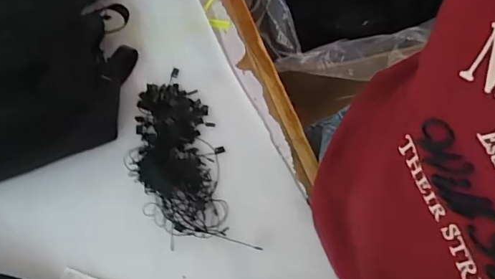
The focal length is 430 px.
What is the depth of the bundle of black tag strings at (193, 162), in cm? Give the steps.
Endpoints: (174, 67), (246, 246)
True size: about 19.9 cm
Apparent size = sqrt((246 - 174)^2 + (246 - 67)^2) = 193 px
Distance = focal length * true size / apparent size = 430 * 19.9 / 193 = 44.3 cm
